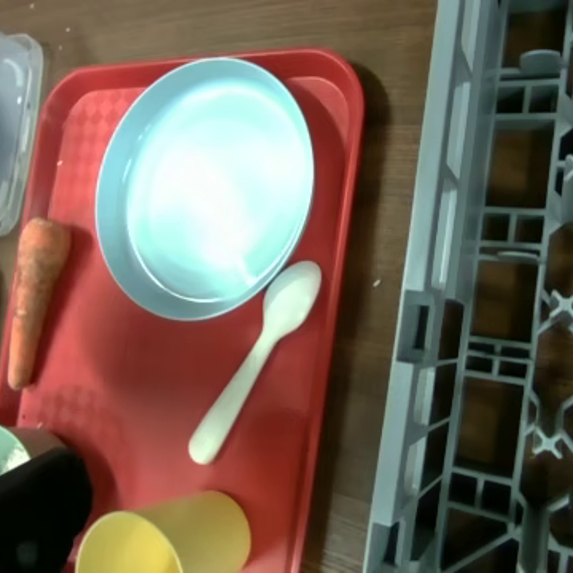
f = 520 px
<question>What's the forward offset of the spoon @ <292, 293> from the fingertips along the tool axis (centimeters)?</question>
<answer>Close to 22.7 centimeters.</answer>
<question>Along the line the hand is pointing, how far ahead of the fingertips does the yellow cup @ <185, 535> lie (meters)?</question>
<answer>Around 0.128 meters to go.</answer>
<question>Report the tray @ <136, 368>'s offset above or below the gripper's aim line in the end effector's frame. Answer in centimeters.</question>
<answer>For the arm to point straight at the tray @ <136, 368>, its up/down shift in the end effector's frame is 14.8 centimeters down.</answer>
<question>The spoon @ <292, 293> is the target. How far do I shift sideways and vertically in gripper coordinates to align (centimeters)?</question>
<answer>It's 2.4 centimeters left and 7.1 centimeters down in the gripper's frame.</answer>
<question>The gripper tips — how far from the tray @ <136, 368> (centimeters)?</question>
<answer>Looks like 32.9 centimeters.</answer>
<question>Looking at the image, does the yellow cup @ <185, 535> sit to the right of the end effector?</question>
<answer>No.</answer>
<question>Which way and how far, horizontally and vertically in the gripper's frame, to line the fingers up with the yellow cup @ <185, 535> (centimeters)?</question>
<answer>It's 7.9 centimeters left and 17.2 centimeters down.</answer>
